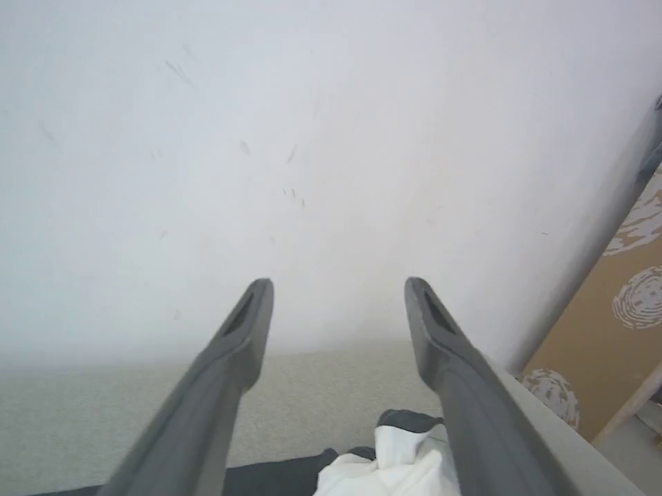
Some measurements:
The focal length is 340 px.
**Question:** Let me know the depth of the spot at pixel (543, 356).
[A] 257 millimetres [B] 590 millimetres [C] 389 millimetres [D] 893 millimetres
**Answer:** [D]

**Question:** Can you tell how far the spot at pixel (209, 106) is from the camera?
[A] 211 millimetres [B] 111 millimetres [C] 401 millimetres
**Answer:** [C]

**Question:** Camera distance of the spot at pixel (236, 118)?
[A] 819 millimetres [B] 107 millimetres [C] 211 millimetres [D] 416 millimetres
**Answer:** [D]

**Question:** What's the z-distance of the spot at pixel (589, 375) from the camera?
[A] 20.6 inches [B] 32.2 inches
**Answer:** [B]

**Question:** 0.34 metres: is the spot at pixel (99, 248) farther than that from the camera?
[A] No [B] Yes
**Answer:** [B]

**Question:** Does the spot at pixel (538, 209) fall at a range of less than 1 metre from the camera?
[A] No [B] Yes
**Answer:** [B]

